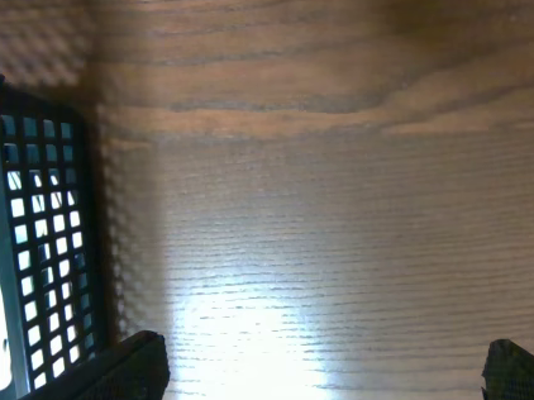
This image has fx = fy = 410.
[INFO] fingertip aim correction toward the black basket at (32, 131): Left 13.8 cm, then up 2.8 cm.
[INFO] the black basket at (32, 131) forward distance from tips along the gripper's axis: 12.0 cm.
